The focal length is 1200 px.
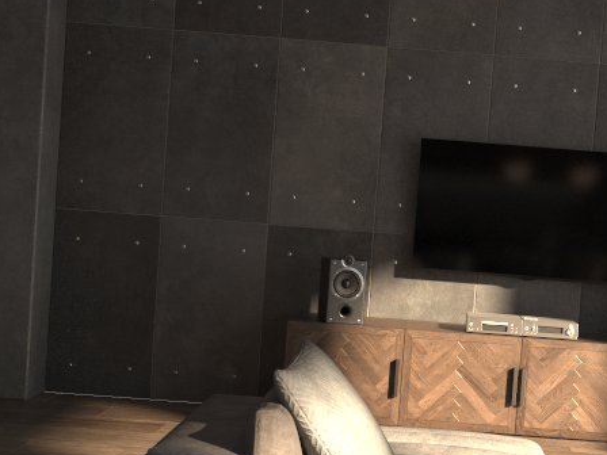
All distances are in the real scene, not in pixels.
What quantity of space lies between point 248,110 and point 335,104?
1.56 ft

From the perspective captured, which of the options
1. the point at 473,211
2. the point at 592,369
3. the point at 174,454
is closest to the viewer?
the point at 174,454

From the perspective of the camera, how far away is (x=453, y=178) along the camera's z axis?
21.2 ft

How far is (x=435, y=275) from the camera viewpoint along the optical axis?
6.58 metres

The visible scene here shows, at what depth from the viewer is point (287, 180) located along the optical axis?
6.65 m

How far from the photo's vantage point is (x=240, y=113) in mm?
6673

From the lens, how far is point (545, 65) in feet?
21.3

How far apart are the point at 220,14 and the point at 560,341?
8.41 feet

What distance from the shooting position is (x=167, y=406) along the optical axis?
258 inches

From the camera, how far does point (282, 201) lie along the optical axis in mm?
6658

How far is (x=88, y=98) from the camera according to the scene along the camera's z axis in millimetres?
6757

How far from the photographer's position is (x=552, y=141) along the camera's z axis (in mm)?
6497

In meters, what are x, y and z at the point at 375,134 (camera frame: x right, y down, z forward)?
(0.40, -0.51, 6.60)

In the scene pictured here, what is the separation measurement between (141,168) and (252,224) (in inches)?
26.7

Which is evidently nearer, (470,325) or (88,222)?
(470,325)

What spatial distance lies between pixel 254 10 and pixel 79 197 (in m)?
1.40

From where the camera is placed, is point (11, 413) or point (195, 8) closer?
point (11, 413)

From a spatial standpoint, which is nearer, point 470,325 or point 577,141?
point 470,325

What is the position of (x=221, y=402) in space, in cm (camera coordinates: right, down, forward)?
(-24, 51, 352)

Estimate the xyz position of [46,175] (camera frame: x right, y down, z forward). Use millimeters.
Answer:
(-1353, -274, 6607)

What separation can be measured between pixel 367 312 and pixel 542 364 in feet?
3.55

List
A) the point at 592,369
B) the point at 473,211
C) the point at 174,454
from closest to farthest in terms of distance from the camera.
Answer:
1. the point at 174,454
2. the point at 592,369
3. the point at 473,211

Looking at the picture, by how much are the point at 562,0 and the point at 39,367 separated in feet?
11.4
